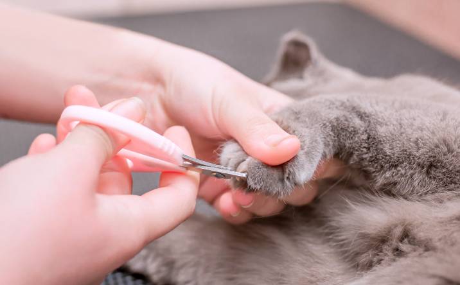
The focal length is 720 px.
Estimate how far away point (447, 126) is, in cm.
47.3
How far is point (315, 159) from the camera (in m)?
0.45
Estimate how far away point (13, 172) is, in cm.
36.3
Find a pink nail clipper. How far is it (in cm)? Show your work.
Position in the image: (144, 144)
Endpoints: (63, 110), (245, 178)
Size in the image = sqrt((245 - 63)^2 + (178 - 110)^2) = 194 px
True size: about 11.5 cm
Distance = focal length * true size / size in the image = 720 * 11.5 / 194 = 42.7 cm
